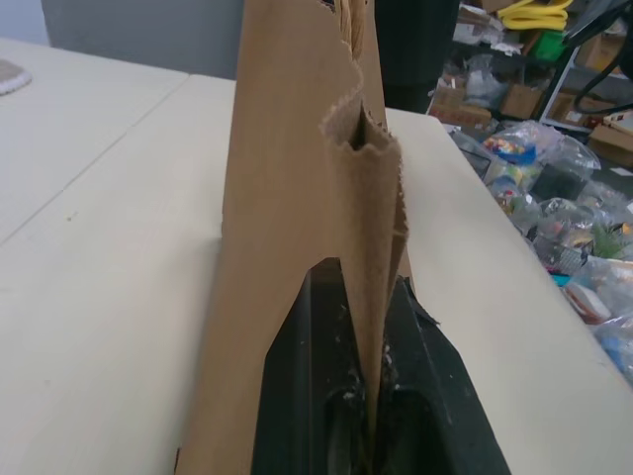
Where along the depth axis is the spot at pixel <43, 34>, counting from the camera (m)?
Depth: 0.764 m.
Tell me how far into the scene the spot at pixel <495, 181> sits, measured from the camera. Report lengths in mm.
I'd say 1386 mm.
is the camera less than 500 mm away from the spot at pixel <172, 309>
yes
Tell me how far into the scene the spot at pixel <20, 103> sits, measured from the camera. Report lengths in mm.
Approximately 406 mm.
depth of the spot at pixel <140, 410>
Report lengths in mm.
That's 179 mm.
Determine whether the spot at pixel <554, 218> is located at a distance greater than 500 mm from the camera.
yes
